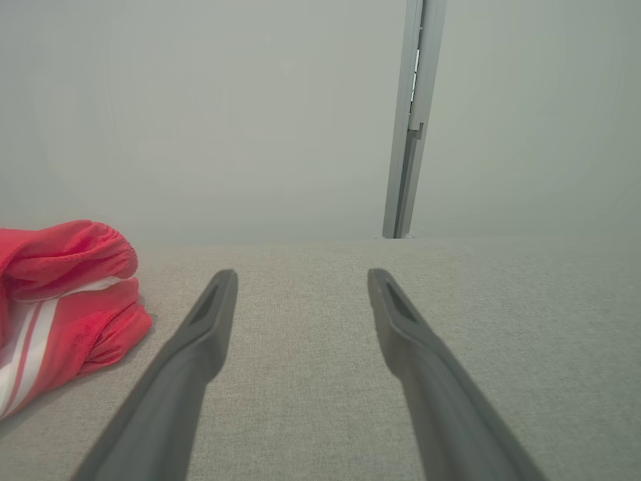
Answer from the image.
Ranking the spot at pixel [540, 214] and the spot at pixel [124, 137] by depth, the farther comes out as the spot at pixel [540, 214].
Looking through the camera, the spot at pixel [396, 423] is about 8.6 inches away.
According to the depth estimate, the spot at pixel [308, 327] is 11.8 inches from the camera.
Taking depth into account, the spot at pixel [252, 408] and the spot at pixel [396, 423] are 4.0 inches apart.
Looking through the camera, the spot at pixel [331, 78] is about 25.6 inches away.
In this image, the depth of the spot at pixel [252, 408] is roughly 8.8 inches.
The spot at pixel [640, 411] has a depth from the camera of 9.0 inches.
